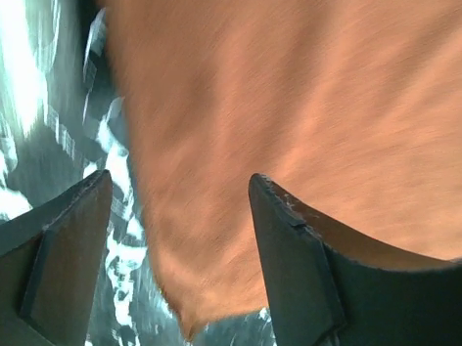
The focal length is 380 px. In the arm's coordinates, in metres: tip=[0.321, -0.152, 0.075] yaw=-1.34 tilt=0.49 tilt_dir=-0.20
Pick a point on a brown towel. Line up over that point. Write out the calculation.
Brown towel: pixel (304, 39)
Going straight down, the gripper lands at: (159, 127)
Error right in the image ≈ 0.073 m
Error up in the image ≈ 0.044 m
Image right, in the arm's axes = (cos(yaw), sin(yaw)) = (cos(-1.34), sin(-1.34)) = (0.229, -0.973)
Image up, in the arm's axes = (-sin(yaw), cos(yaw)) = (0.973, 0.229)
Move = error right × image right + error up × image up = 0.073 × (0.229, -0.973) + 0.044 × (0.973, 0.229) = (0.060, -0.061) m
Target = tip + move = (0.321, -0.152) + (0.060, -0.061) = (0.381, -0.213) m
Distance to move = √(0.060² + (-0.061)²) = 0.086 m
Lined up to begin with (within 0.02 m)? 0.086 ≥ 0.02, so no
